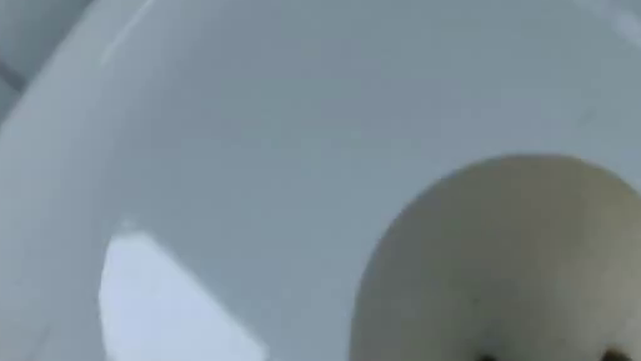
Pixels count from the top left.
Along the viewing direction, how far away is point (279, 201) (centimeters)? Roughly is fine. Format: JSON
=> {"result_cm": 32}
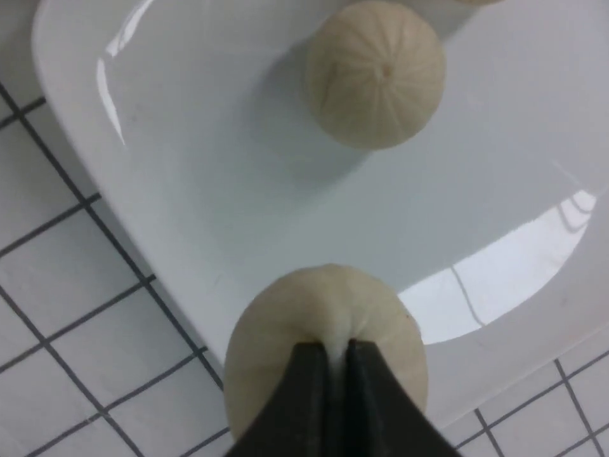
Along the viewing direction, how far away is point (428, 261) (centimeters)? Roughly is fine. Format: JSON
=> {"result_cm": 25}
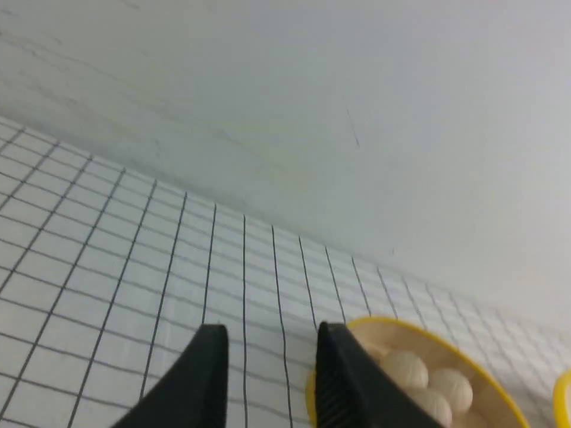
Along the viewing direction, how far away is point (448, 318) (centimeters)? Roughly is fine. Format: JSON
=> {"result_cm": 82}
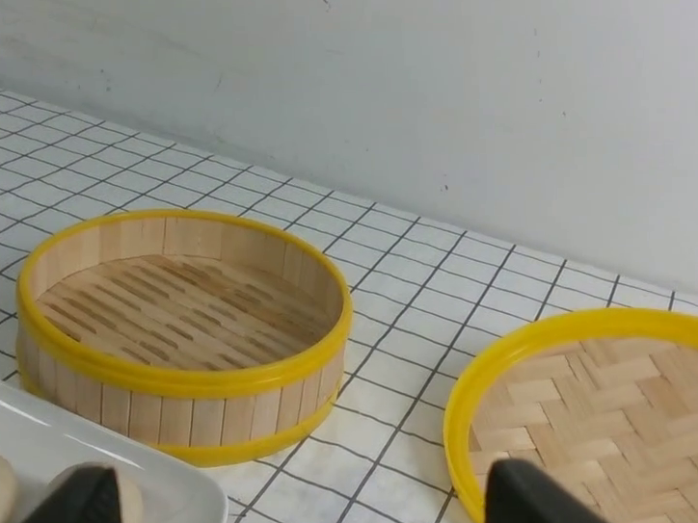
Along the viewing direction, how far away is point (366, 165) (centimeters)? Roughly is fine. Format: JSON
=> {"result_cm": 88}
